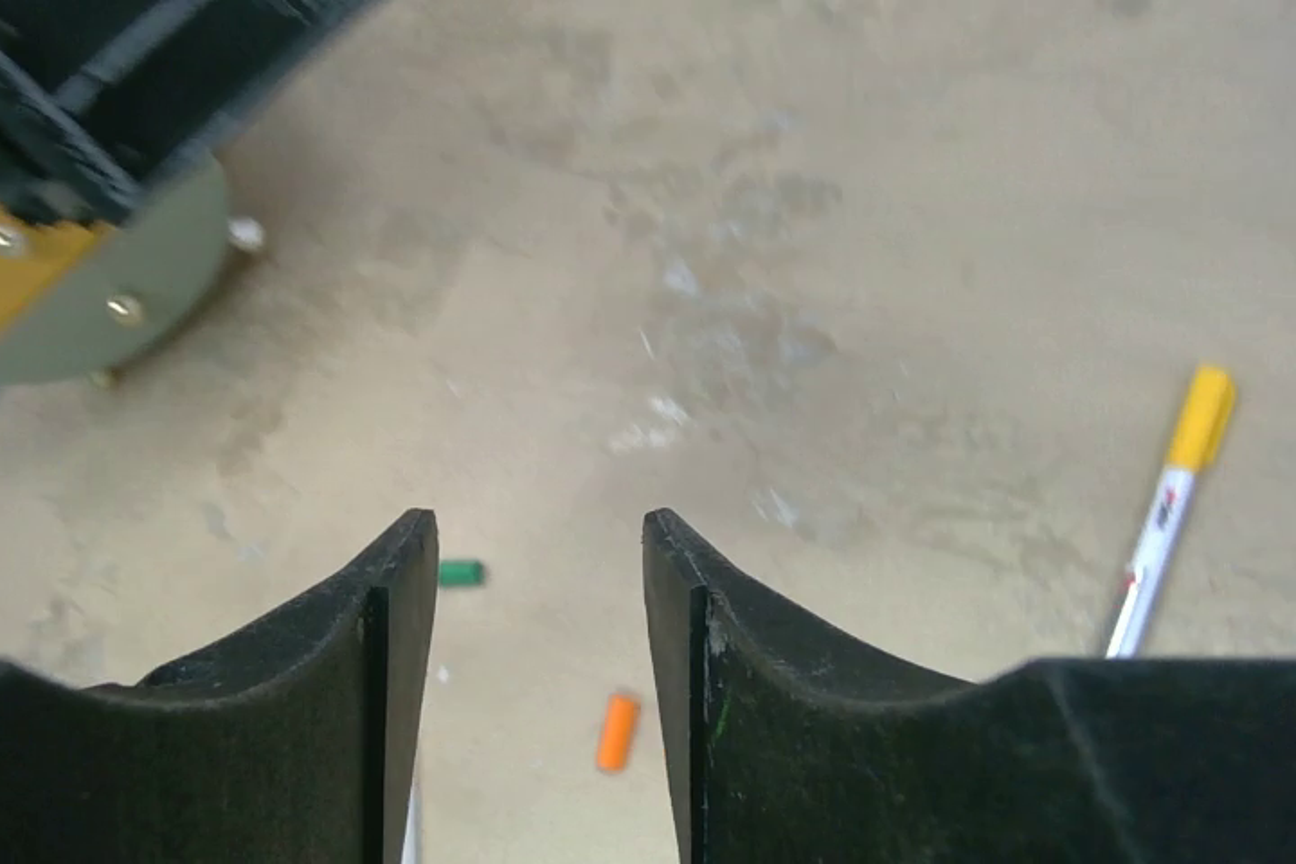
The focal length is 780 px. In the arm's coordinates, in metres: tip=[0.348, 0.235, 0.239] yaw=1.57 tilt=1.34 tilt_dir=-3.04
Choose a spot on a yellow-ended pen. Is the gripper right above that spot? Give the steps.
Yellow-ended pen: pixel (1208, 400)
Where the gripper would land: (757, 668)
Error right in the picture ≈ 0.180 m
Error up in the picture ≈ 0.085 m
Picture right, in the arm's axes = (cos(yaw), sin(yaw)) = (cos(1.57), sin(1.57)) = (0.001, 1.000)
Picture up, in the arm's axes = (-sin(yaw), cos(yaw)) = (-1.000, 0.001)
Move = error right × picture right + error up × picture up = 0.180 × (0.001, 1.000) + 0.085 × (-1.000, 0.001) = (-0.085, 0.180) m
Target = tip + move = (0.348, 0.235) + (-0.085, 0.180) = (0.263, 0.415) m
Distance to move = √((-0.085)² + 0.180²) = 0.199 m
Lined up (within 0.02 m)? 0.199 ≥ 0.02, so no
